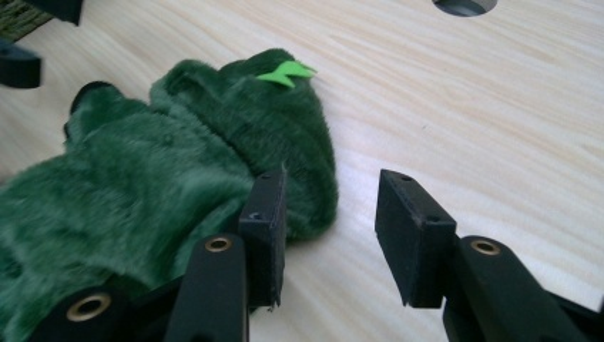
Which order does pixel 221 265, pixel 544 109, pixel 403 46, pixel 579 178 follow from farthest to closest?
pixel 403 46
pixel 544 109
pixel 579 178
pixel 221 265

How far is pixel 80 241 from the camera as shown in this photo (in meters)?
0.140

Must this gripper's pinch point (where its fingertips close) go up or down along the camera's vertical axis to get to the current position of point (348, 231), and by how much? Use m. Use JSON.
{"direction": "down", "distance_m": 0.025}

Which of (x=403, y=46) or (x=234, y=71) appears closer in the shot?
(x=234, y=71)

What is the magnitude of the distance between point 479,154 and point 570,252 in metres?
0.065

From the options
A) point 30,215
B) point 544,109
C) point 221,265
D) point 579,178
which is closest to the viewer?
point 221,265

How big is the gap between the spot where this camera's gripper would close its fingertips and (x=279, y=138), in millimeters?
60

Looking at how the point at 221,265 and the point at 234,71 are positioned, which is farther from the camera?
the point at 234,71

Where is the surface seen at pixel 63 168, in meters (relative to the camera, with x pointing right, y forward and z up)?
(-0.119, 0.153, 0.002)

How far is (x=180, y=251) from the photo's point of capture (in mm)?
119

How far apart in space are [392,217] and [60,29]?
35.5cm

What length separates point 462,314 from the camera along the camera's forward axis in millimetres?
66

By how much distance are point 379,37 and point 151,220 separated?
20.0 centimetres

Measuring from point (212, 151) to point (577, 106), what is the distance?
218mm

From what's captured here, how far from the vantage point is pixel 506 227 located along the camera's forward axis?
0.531 feet

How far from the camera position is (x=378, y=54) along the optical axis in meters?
0.226

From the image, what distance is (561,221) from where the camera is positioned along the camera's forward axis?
15.9cm

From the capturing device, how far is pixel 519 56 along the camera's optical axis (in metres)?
0.209

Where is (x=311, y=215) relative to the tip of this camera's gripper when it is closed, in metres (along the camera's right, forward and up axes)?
(-0.003, 0.053, -0.015)

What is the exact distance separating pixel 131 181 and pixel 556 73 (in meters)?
0.261

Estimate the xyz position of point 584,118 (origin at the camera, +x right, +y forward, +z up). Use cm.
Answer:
(16.9, 18.2, 3.1)

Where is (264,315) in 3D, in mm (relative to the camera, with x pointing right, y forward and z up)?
(-19, 159, -74)

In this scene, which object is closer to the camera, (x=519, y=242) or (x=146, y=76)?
(x=519, y=242)

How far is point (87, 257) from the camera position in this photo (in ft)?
0.436

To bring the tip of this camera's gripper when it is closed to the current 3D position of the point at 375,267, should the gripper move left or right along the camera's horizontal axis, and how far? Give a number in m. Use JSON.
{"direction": "right", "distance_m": 0.030}

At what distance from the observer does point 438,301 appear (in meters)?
0.075

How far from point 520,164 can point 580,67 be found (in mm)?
87
